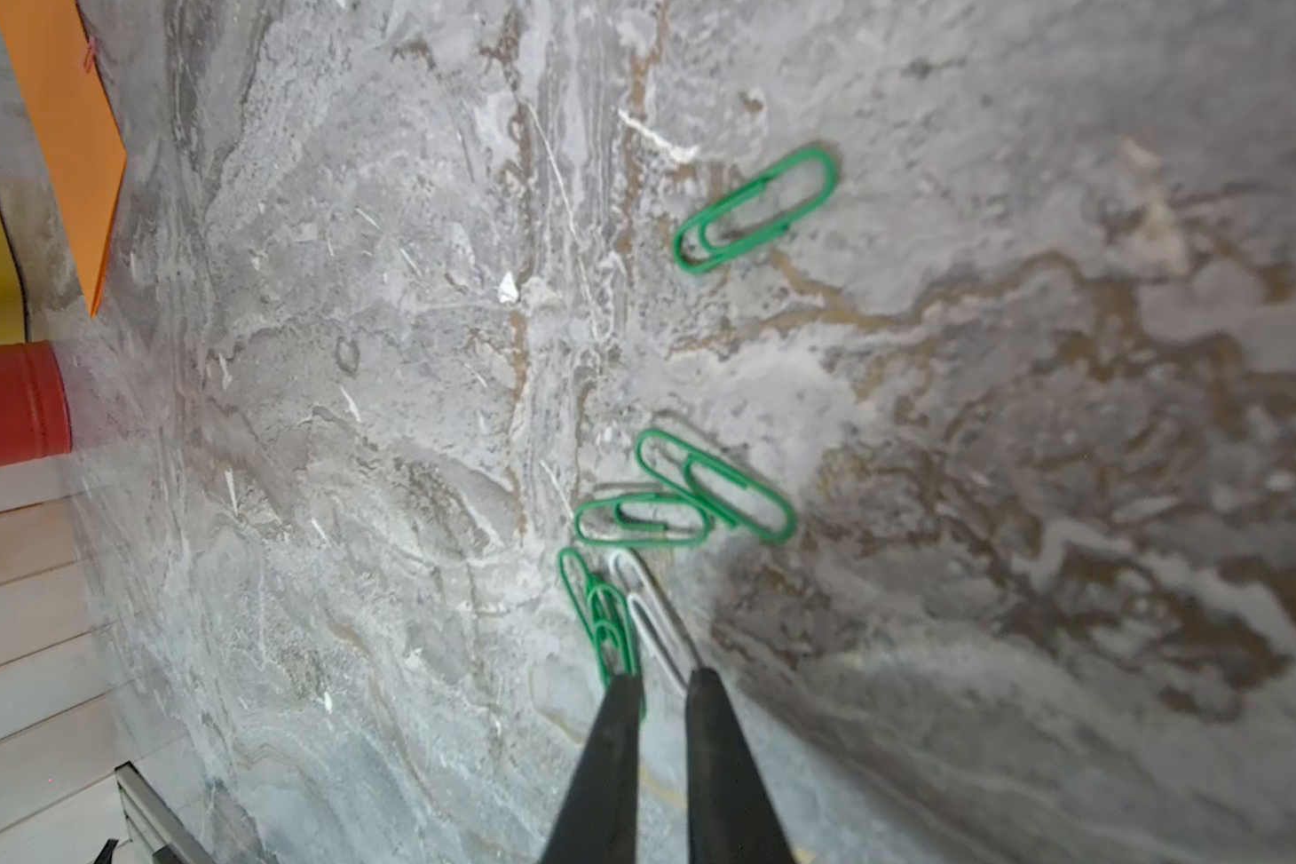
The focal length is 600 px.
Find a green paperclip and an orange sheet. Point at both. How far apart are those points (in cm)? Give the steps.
Green paperclip: pixel (817, 154), depth: about 8.0 cm
Orange sheet: pixel (42, 28), depth: about 33.6 cm
Offset in the image plane: about 40.4 cm
Depth offset = 33.6 - 8.0 = 25.6 cm
Straight-line distance = sqrt(offset in the image plane^2 + depth offset^2) = sqrt(40.4^2 + 25.6^2) = 47.8 cm
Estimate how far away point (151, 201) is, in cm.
26.2
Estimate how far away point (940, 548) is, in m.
0.077
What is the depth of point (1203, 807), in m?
0.065
